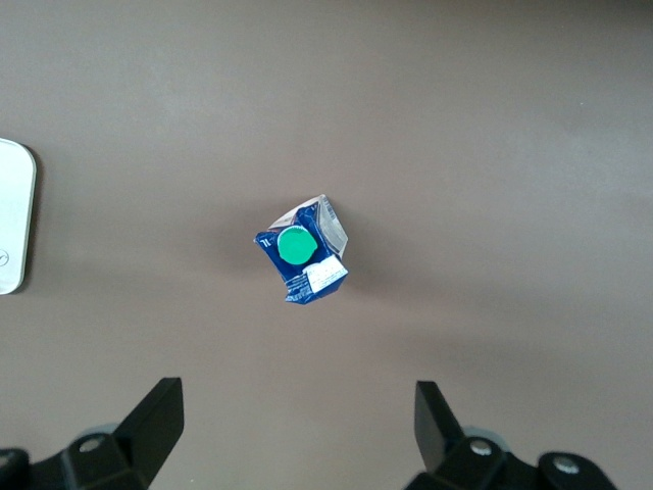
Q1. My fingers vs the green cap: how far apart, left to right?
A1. For the green cap: 1.6 cm to the left.

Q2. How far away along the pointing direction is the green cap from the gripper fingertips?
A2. That'd be 18.6 cm.

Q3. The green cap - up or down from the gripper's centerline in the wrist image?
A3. Go up to aim at the green cap.

